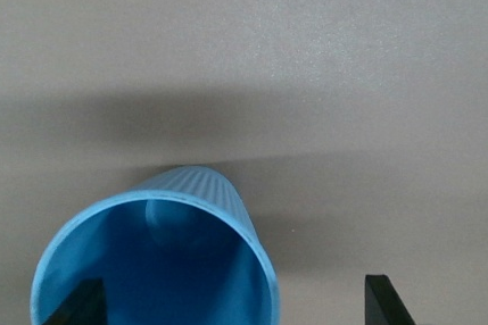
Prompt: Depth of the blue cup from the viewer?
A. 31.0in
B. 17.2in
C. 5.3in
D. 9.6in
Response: D

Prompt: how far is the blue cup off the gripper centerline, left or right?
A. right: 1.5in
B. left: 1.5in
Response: B

